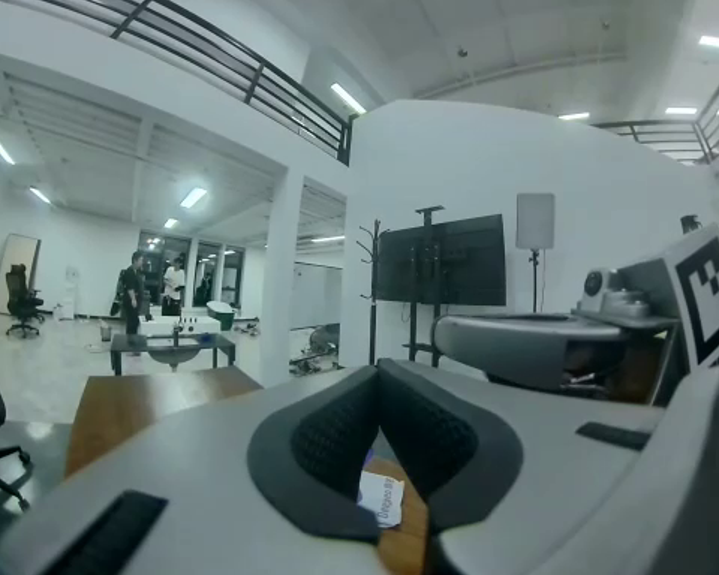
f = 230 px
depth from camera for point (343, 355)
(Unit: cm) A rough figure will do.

280

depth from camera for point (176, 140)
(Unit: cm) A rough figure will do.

180

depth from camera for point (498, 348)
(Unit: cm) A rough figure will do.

10

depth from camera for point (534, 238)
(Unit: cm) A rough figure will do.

130

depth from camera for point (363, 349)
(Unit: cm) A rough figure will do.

263

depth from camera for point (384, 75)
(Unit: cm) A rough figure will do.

346

